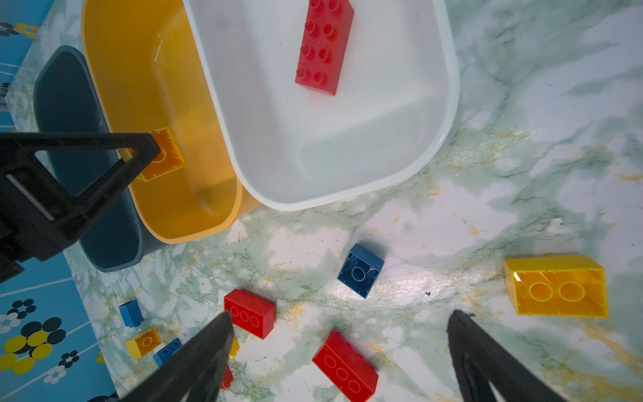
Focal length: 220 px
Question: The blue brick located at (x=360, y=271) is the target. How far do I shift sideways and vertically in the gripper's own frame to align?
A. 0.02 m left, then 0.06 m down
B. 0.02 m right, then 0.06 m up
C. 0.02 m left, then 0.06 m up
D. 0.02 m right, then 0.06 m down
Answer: D

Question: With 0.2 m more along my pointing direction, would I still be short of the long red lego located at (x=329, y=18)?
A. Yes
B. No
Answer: B

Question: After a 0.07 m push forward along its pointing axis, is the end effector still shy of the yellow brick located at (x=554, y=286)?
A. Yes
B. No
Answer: B

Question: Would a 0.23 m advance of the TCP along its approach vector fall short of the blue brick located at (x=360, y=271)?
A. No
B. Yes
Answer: A

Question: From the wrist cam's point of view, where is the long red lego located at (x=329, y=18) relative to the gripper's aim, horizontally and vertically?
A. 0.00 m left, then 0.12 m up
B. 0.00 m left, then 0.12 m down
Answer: A

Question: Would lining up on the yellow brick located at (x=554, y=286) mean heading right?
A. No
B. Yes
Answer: B

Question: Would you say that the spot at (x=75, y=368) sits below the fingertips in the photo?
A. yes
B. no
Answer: A

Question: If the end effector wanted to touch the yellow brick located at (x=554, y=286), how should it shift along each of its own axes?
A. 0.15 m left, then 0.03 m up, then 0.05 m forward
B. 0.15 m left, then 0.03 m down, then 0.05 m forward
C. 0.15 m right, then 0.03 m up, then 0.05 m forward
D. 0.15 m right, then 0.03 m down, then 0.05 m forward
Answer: D

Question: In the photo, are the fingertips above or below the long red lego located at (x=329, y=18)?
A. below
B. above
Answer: A

